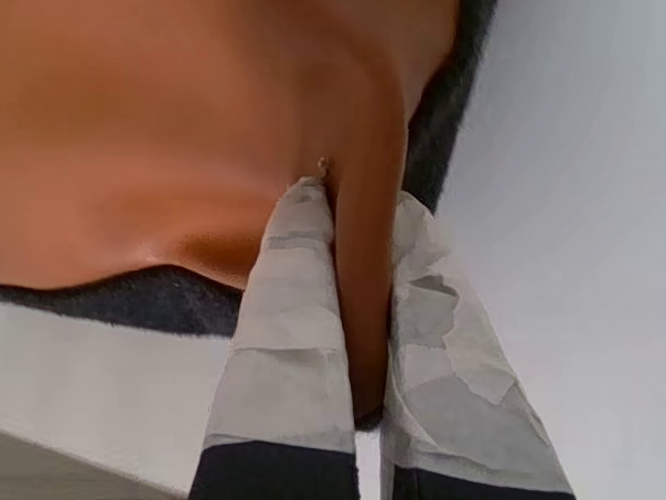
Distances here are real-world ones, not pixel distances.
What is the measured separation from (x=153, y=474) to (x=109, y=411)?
1.20 inches

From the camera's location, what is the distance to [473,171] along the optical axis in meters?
0.192

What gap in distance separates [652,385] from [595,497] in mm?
28

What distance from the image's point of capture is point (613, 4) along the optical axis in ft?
0.581

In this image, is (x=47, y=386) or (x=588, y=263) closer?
(x=588, y=263)

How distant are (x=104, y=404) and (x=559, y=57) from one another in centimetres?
18.5

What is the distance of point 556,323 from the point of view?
175 mm

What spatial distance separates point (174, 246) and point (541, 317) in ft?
0.297

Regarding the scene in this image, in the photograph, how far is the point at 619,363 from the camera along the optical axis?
16.6 centimetres

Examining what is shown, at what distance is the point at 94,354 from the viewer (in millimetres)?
257

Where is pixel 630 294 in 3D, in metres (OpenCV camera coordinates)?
(0.067, 0.010, 0.167)

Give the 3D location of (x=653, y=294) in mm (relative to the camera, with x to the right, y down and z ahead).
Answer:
(72, 10, 165)

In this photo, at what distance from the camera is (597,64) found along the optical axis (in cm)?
17.7

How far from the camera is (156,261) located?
17.2cm

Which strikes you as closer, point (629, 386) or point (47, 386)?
point (629, 386)

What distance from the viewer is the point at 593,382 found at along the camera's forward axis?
0.168 m

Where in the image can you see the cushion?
[104, 67]
